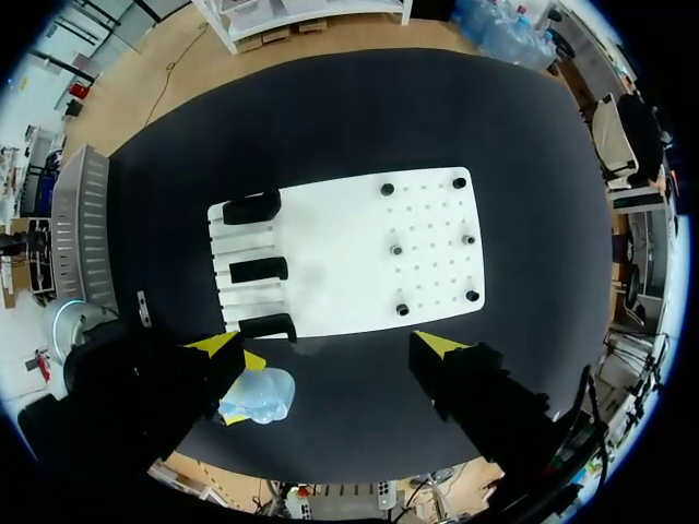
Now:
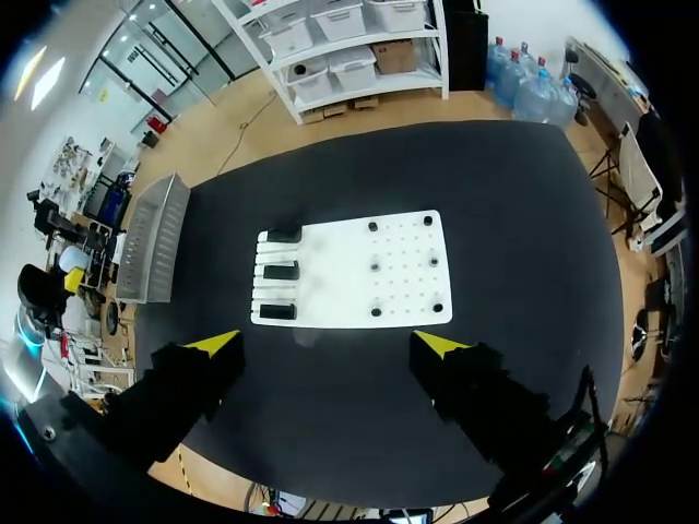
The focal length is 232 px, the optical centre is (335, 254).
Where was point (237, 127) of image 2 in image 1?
[163, 69]
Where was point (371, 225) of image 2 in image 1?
[386, 187]
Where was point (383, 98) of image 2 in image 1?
[333, 21]
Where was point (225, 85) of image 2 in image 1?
[150, 29]
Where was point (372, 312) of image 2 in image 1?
[397, 309]
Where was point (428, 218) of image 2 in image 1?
[460, 180]
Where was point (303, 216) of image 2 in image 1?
[274, 175]
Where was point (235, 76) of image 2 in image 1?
[161, 18]
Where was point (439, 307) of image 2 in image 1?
[473, 294]
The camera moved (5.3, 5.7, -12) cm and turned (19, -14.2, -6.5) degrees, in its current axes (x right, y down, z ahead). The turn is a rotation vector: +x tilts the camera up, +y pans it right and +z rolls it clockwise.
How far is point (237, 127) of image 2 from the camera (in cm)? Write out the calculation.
In image 1: (163, 69)
Lens distortion: too large to triangulate
Depth ≈ 187.6 cm
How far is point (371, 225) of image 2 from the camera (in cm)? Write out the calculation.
In image 1: (386, 187)
Lens distortion: small
Without the rotation = (386, 187) rotated by (-19, 14.2, 6.5) degrees = (452, 273)
Shift in x = 452 - 371 = 81 px
Pixels from centre = 452 - 335 = 117 px
Depth = (focal length · move right - pixels from centre · move ahead) / shift = (232 · 5.3 - 117 · (-12)) / 81 = (1229.6 - (-1404)) / 81 = 2633.6 / 81 = 32.5 cm
